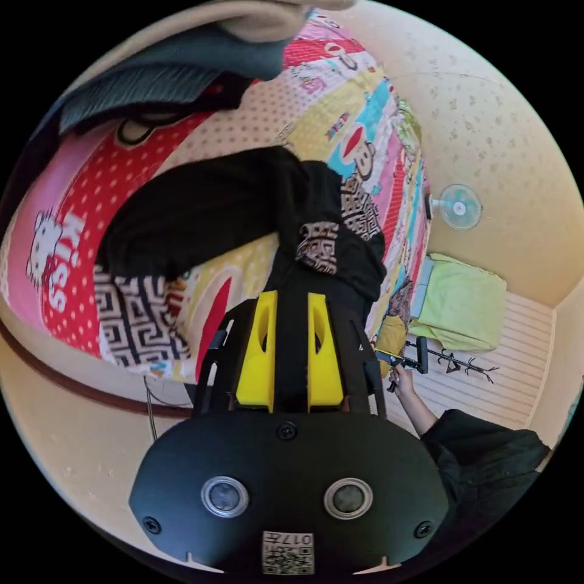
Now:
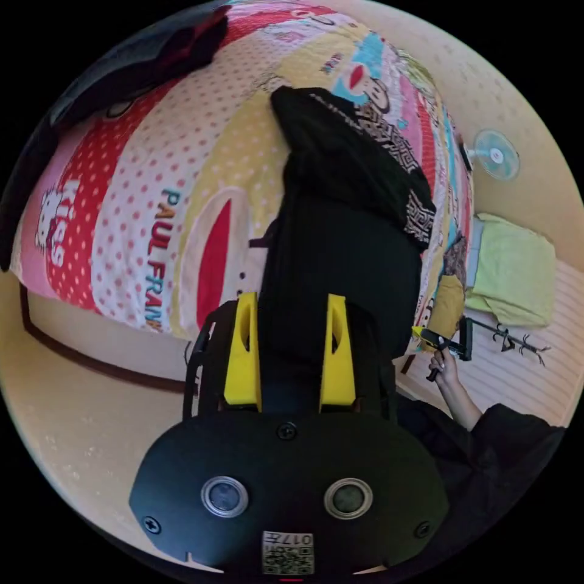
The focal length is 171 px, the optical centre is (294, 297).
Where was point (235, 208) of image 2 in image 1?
[233, 285]
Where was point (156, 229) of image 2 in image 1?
[169, 299]
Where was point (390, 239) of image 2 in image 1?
[344, 297]
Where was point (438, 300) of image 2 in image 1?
[381, 336]
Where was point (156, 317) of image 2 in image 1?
[160, 367]
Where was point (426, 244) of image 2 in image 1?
[373, 297]
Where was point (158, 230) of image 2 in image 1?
[171, 300]
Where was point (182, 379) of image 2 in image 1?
[139, 397]
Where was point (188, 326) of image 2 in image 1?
[186, 375]
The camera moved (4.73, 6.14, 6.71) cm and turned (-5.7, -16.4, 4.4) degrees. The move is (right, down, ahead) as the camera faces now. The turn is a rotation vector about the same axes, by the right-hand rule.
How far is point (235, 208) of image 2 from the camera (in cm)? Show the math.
In image 1: (233, 285)
Lens distortion: too large to triangulate
Depth by eye ≈ 16.6 cm
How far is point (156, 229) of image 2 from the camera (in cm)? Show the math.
In image 1: (169, 299)
Lens distortion: too large to triangulate
Depth by eye ≈ 13.1 cm
